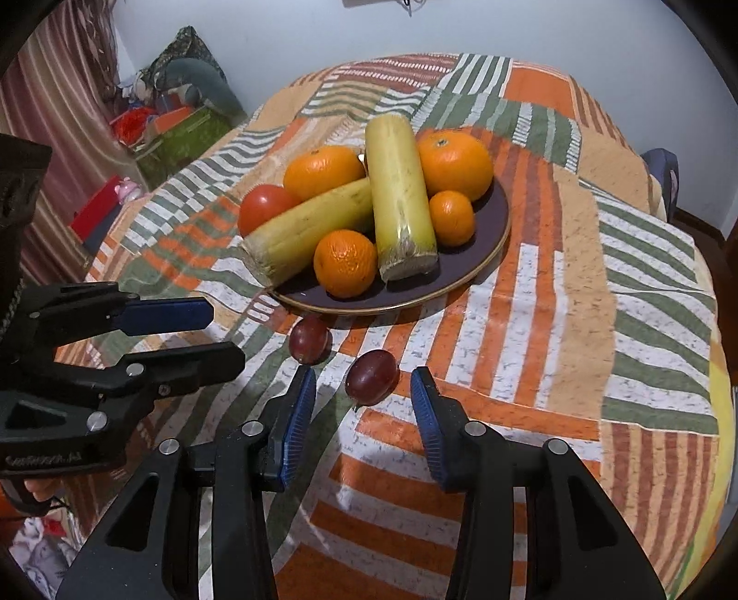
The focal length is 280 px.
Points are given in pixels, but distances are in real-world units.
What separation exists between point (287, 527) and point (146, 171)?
1771mm

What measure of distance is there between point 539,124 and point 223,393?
40.6 cm

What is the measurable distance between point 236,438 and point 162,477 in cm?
2.6

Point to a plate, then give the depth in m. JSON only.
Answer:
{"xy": [489, 240], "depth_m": 0.151}

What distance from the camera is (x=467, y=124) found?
266 millimetres

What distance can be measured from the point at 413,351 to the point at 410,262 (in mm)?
44

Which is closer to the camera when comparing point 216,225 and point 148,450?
point 148,450

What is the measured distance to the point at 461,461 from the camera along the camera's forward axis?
66mm

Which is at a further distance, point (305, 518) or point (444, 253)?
point (444, 253)

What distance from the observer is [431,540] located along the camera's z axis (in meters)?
0.080

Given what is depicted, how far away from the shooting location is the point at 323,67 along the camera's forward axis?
0.954 meters

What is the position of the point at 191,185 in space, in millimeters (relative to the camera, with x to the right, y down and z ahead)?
(-243, -173, 330)

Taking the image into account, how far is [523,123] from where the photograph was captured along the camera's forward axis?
0.803 feet

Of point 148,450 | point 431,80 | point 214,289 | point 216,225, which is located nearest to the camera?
point 148,450

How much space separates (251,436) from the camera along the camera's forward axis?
0.237 ft

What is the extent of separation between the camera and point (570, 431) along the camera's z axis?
9.7 cm

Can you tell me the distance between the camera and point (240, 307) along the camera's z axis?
188 millimetres

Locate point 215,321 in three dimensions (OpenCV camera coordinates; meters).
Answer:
(-0.102, 0.011, 0.183)
